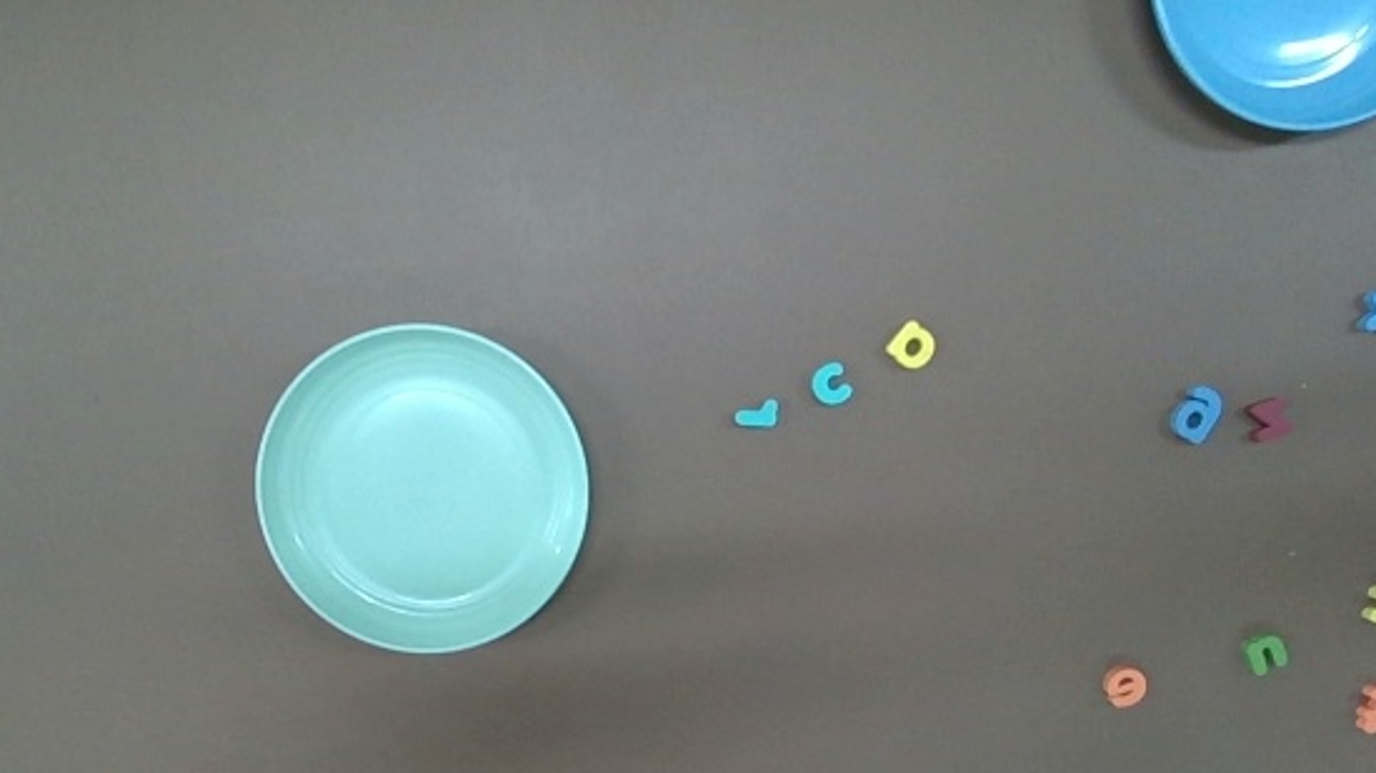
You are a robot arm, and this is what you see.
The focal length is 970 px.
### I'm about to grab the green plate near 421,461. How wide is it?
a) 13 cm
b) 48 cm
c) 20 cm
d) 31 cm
c

